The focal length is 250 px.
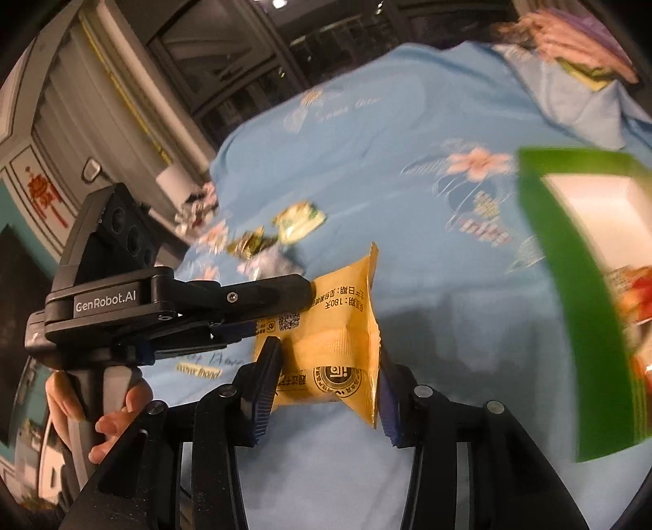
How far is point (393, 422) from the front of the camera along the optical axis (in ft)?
0.229

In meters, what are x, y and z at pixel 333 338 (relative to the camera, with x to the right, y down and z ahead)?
(0.004, 0.025, 0.104)

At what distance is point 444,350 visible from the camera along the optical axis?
6.53 inches

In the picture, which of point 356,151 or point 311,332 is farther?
point 356,151

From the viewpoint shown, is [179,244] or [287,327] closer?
[287,327]

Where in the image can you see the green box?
(571, 306)

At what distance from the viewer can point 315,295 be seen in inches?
4.81

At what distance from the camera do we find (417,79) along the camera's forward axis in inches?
16.09

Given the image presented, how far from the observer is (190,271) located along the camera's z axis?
496 millimetres

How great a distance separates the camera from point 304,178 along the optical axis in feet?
1.790

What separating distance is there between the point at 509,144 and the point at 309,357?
46.1cm

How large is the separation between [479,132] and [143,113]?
1527 millimetres

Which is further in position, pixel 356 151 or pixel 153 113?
pixel 153 113

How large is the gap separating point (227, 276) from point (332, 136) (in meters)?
0.401

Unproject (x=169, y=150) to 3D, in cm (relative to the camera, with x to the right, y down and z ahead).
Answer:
(-84.9, -69.8, 105.6)

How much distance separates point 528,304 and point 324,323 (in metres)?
0.165

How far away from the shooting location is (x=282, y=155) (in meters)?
0.596

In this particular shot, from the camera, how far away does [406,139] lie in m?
0.447
